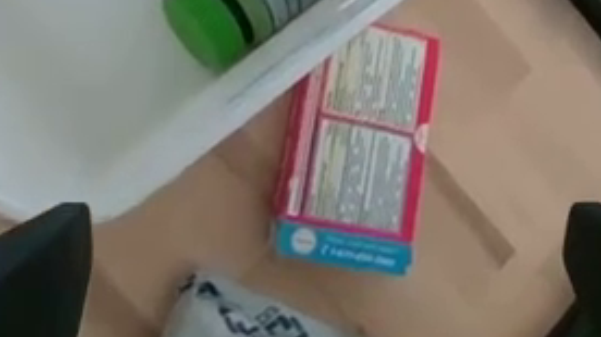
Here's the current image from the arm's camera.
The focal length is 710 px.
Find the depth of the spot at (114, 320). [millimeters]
Approximately 351 mm
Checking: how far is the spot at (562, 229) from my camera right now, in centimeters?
Approximately 43.2 cm
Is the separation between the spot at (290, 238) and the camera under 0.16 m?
Nope
